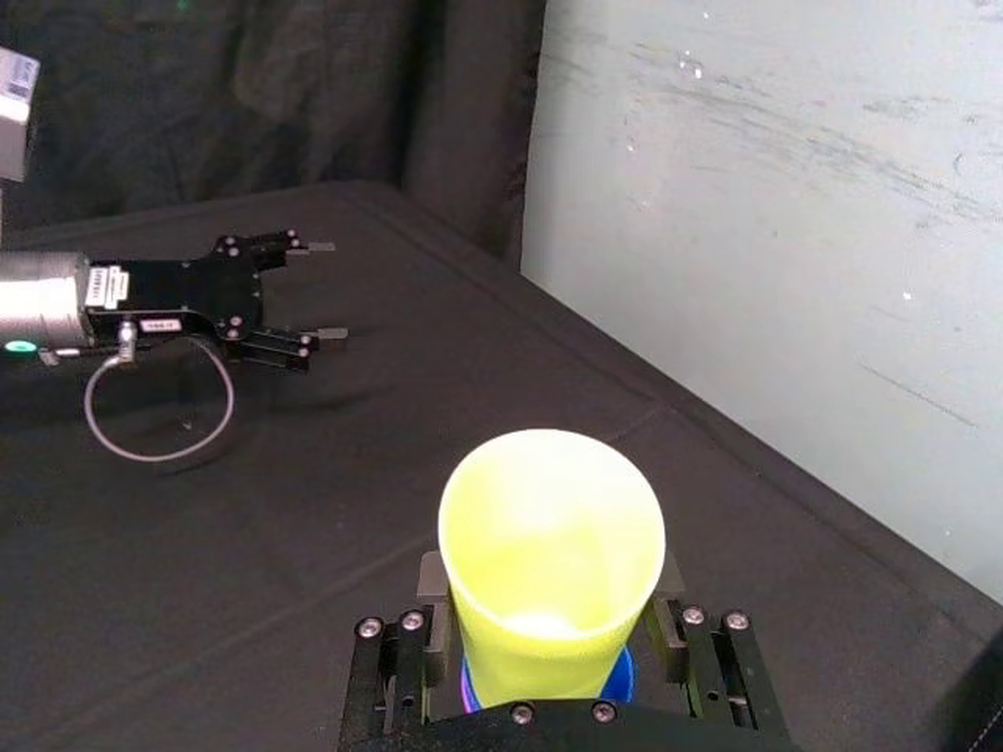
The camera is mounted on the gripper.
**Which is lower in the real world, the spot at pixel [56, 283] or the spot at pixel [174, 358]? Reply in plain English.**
It's the spot at pixel [174, 358].

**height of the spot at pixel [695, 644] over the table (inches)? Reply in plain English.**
It's 7.3 inches up.

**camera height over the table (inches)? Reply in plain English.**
It's 12.3 inches up.

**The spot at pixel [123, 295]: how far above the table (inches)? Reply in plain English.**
It's 4.5 inches up.

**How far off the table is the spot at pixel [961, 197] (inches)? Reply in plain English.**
It's 5.6 inches up.

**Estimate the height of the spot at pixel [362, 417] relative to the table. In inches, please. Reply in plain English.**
It's 0.0 inches up.

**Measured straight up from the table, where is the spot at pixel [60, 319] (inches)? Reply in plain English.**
Its height is 4.4 inches.

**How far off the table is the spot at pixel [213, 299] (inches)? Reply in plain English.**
Its height is 4.3 inches.

